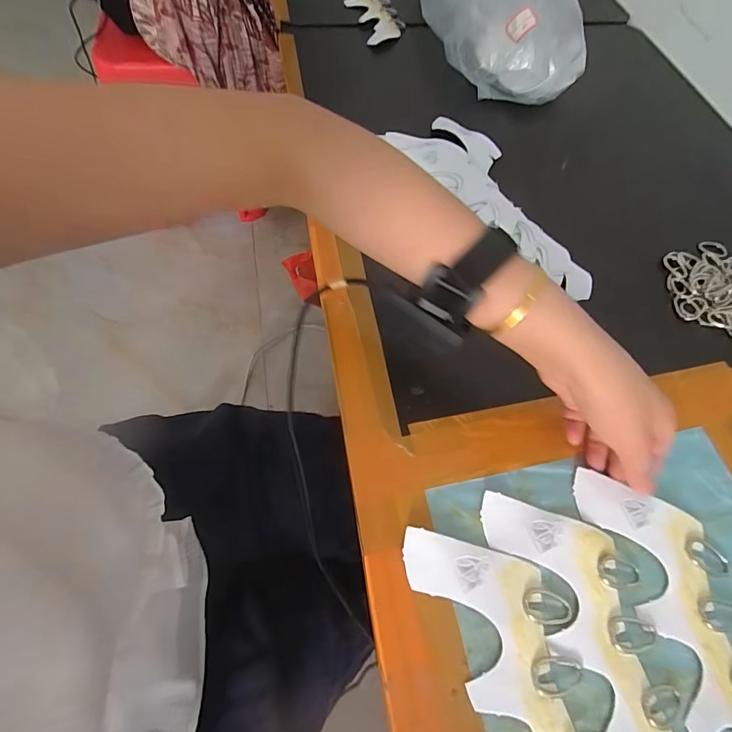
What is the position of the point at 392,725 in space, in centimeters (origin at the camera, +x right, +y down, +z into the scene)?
(1.5, 21.1, 27.9)

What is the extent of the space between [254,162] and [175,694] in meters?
0.407

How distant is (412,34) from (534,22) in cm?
20.6

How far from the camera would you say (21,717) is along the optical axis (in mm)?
226

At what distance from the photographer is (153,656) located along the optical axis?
0.353 metres

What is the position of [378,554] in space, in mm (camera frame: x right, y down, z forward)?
(9, 128, 314)

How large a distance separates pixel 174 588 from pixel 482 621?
24.4 centimetres

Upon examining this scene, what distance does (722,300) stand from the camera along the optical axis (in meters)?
0.423

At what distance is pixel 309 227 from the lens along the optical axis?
42.6 centimetres

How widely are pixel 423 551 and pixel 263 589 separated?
0.189m

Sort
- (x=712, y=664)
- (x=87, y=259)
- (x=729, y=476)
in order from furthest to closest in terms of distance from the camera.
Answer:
(x=87, y=259) → (x=729, y=476) → (x=712, y=664)

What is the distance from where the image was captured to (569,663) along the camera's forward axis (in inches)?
11.65

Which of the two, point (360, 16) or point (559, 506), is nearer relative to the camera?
point (559, 506)

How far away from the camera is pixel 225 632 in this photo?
0.407 m

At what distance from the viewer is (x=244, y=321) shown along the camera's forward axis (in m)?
1.192

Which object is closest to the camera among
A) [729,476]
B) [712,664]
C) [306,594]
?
[712,664]

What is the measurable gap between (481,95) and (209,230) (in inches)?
37.43

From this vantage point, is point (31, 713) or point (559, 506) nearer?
point (31, 713)

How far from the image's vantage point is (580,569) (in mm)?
317

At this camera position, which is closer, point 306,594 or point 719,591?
point 719,591

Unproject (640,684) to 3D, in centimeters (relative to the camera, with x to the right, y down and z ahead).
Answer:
(17.3, 19.8, 29.5)

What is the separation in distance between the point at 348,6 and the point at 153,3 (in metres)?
0.460

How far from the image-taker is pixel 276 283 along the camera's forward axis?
4.070ft
